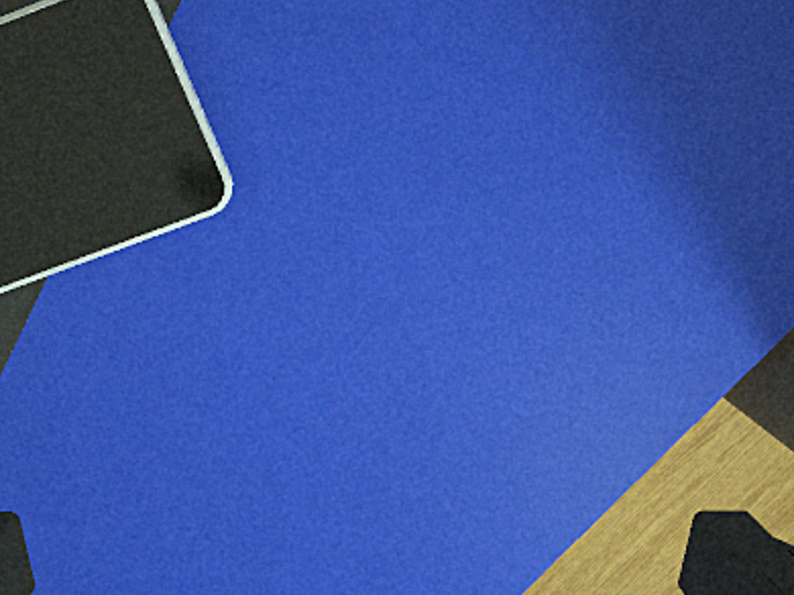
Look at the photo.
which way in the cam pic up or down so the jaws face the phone Up
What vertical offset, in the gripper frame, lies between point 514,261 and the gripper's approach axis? Up: 10 mm
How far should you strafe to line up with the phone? Left: 114 mm
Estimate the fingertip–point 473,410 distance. Approx. 178 mm
